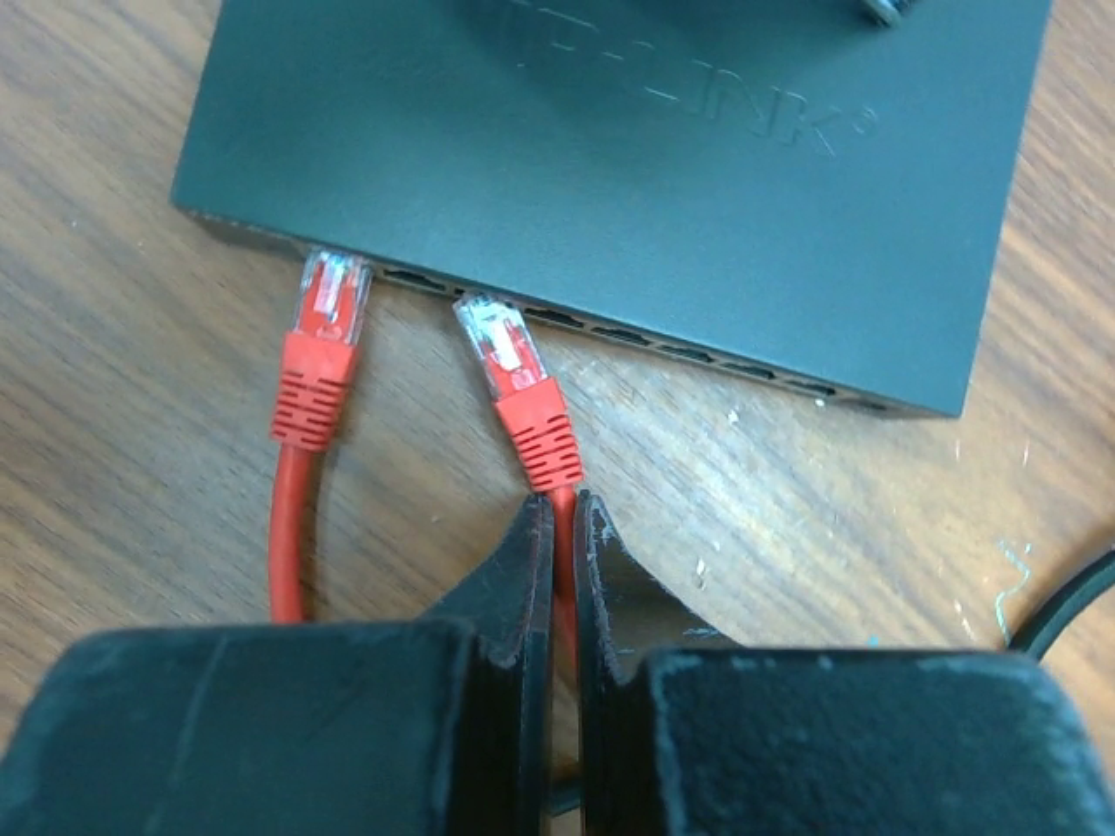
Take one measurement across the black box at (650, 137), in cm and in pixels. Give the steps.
Real size ≈ 15.8 cm
Opposite edges: (213, 43), (1002, 213)
Size in the image = √((1002 − 213)² + (213 − 43)²) = 807 px
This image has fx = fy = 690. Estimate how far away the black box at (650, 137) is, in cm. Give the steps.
Distance from the camera = focal length × real size ÷ size in the image = 690 × 15.8 ÷ 807 = 13.5 cm
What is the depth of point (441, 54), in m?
0.128
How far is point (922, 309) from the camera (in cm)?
13.9
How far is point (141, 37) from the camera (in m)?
0.141
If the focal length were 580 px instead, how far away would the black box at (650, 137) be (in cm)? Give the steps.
Distance from the camera = focal length × real size ÷ size in the image = 580 × 15.8 ÷ 807 = 11.4 cm
